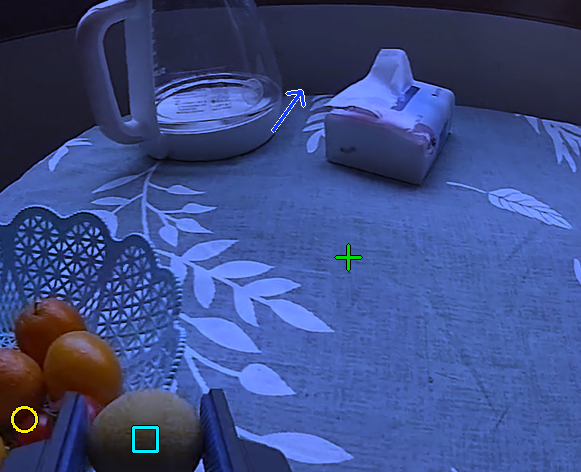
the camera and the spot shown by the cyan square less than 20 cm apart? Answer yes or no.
yes
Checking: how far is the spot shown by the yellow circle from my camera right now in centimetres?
19.4 cm
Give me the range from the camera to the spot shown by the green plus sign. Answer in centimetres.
32.7 cm
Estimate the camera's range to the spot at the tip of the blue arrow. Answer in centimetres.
65.4 cm
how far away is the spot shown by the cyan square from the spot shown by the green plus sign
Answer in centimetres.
24.0 cm
